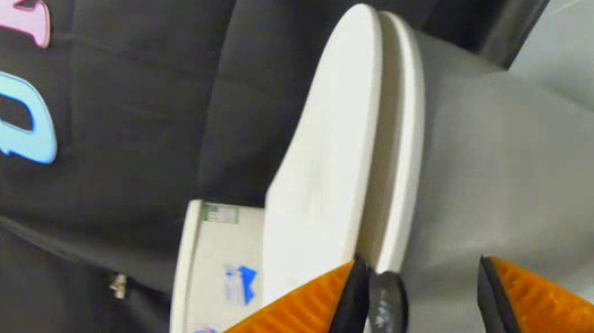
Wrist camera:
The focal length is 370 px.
What distance separates the spot at (115,210) from the spot at (185,100), in inches? Number only. Answer: 20.9
is the spot at (194,225) further away than 19 inches from cam
True or false? Answer: True
What's the as-the-crow-flies distance from the spot at (211,298) to the spot at (253,172), in inches? Number only. Answer: 18.3
What's the depth to the spot at (308,316), in inches? Number only. Answer: 4.4
Where along the depth axis is the spot at (185,100), counting from the camera, in inches? Number only. Answer: 31.5
